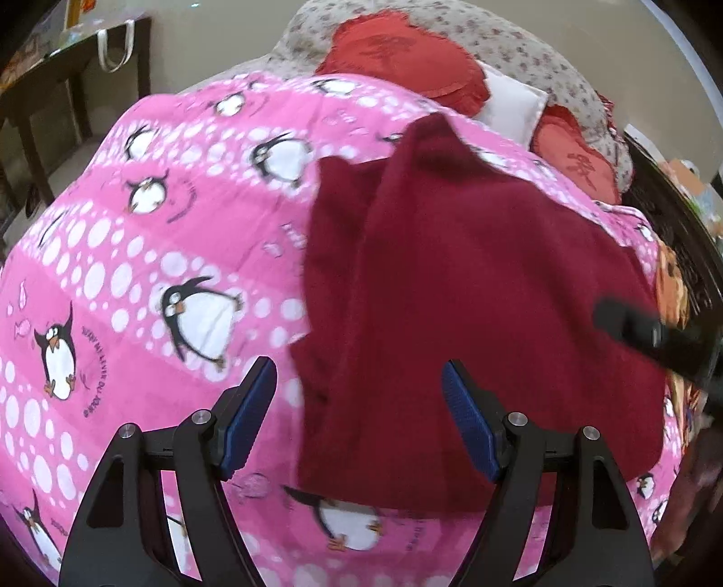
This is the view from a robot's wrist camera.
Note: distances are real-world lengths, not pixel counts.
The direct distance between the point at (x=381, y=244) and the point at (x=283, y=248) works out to 69 millimetres.
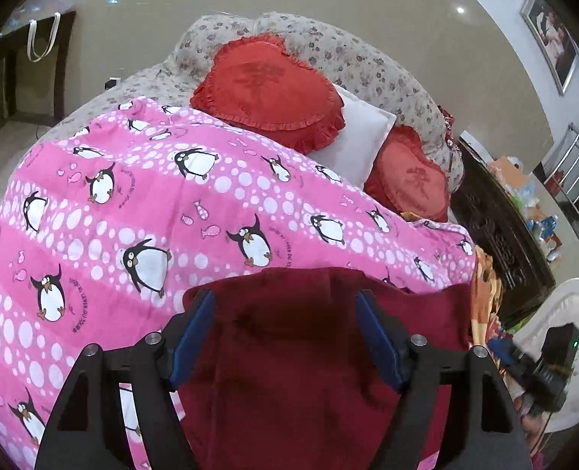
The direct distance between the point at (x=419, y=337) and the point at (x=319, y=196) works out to 291 millimetres.
